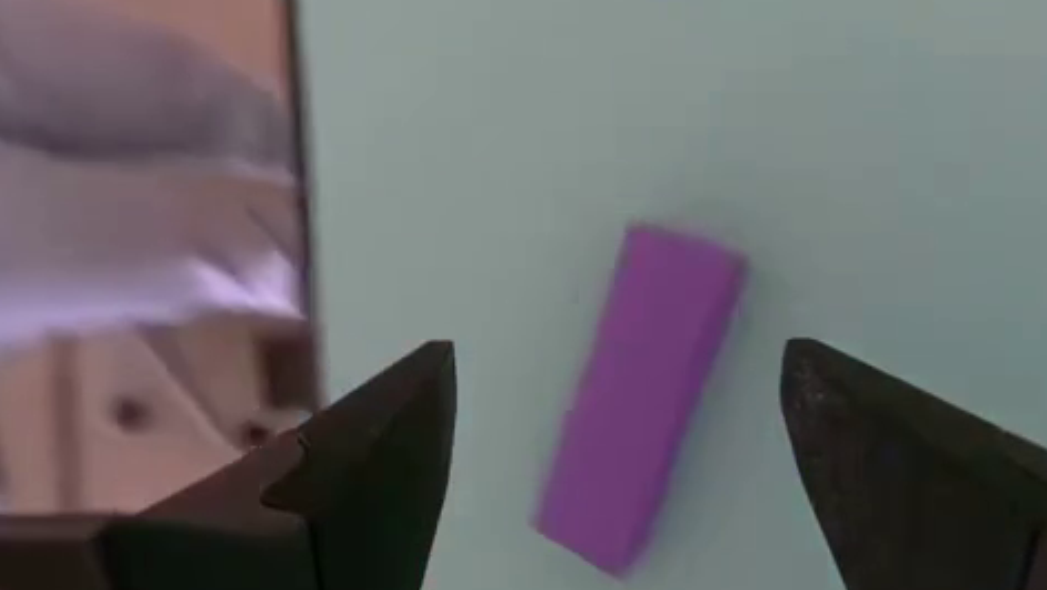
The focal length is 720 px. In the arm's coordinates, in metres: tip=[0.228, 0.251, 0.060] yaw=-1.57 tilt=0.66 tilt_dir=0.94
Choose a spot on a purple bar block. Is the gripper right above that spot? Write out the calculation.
Purple bar block: pixel (644, 389)
Where the gripper would land: (727, 335)
Error right in the image ≈ -0.018 m
Error up in the image ≈ -0.013 m
Image right, in the arm's axes = (cos(yaw), sin(yaw)) = (cos(-1.57), sin(-1.57)) = (0.001, -1.000)
Image up, in the arm's axes = (-sin(yaw), cos(yaw)) = (1.000, 0.001)
Move = error right × image right + error up × image up = -0.018 × (0.001, -1.000) + (-0.013) × (1.000, 0.001) = (-0.013, 0.018) m
Target = tip + move = (0.228, 0.251) + (-0.013, 0.018) = (0.215, 0.269) m
Length of the move = √((-0.013)² + 0.018²) = 0.022 m
Lined up (within 0.02 m)? 0.022 ≥ 0.02, so no
